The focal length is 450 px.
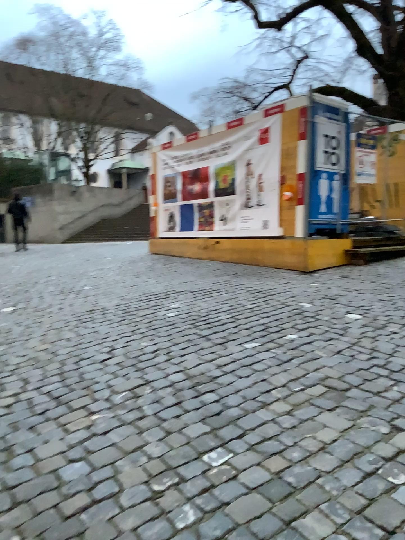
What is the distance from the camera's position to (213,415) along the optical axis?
8.51 feet

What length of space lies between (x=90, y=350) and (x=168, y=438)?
160cm

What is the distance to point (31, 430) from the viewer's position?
2.52 m

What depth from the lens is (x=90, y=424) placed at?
2.55 metres

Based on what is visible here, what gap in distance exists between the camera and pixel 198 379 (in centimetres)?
309

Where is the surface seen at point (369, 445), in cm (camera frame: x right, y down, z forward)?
(84, 91, 225)

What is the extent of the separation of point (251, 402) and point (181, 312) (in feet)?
7.18

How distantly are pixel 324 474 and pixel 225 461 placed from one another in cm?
46

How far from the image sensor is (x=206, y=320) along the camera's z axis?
4500mm

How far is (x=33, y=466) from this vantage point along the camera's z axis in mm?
2180

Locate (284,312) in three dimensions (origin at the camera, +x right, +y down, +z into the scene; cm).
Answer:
(88, 51, 472)

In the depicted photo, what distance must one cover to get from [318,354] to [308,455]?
1385 millimetres

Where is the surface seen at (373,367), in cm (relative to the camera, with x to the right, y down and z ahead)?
(123, 74, 320)

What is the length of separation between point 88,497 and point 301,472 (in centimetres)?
95

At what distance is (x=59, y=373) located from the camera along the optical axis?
10.8 ft

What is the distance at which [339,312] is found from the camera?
461 centimetres

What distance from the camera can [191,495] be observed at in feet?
6.31
